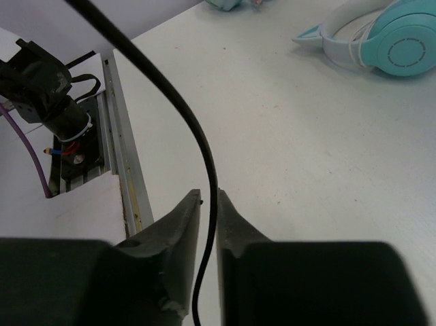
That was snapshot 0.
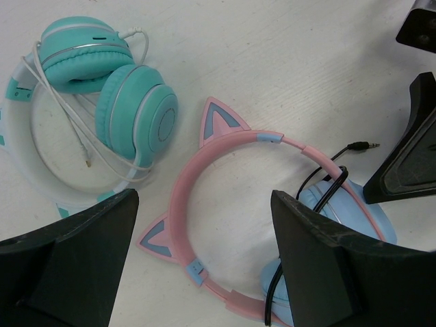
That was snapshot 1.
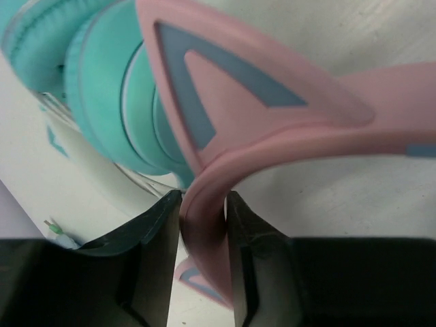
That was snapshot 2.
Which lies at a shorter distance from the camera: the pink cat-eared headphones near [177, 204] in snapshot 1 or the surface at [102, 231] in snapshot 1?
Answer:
Closer: the surface at [102, 231] in snapshot 1
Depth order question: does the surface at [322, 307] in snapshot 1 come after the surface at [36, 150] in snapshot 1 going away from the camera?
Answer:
no
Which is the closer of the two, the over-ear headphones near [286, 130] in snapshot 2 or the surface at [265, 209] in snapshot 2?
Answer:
Closer: the over-ear headphones near [286, 130] in snapshot 2
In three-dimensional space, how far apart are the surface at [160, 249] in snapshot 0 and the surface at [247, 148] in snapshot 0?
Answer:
Around 273 mm, point to point.
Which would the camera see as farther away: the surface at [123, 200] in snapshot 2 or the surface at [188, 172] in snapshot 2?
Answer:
I think the surface at [123, 200] in snapshot 2.
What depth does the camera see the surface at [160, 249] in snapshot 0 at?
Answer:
Looks like 67 mm.
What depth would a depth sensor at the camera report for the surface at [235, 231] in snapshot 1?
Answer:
285 mm.
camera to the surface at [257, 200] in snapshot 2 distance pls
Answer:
181 mm.
